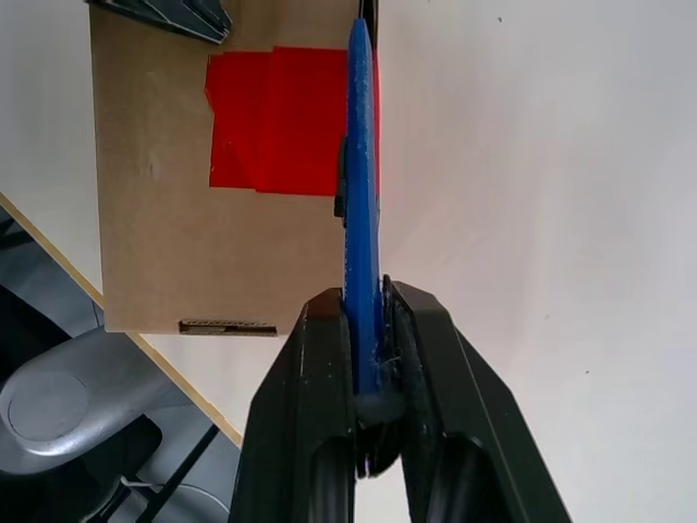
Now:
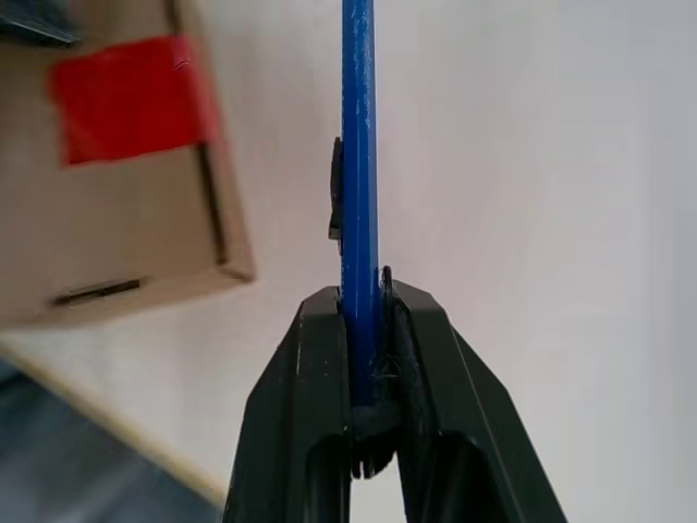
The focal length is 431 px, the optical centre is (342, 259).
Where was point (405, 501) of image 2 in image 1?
on the gripper
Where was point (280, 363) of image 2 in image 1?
on the gripper
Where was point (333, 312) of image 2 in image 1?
on the gripper
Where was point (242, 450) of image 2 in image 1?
on the gripper
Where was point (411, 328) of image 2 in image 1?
on the gripper
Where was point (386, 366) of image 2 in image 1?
on the gripper
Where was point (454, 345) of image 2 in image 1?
on the gripper
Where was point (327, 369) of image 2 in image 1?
on the gripper
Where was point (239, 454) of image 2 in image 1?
on the gripper
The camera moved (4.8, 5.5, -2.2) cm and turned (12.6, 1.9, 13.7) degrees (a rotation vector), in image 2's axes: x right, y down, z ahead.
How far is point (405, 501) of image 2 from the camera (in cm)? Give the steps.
Match in image 1: it moves with the camera, so can't triangulate
Depth by eye ≈ 6.7 cm
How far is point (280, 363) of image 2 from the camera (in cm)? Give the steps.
Match in image 1: it moves with the camera, so can't triangulate
Depth by eye ≈ 6.9 cm
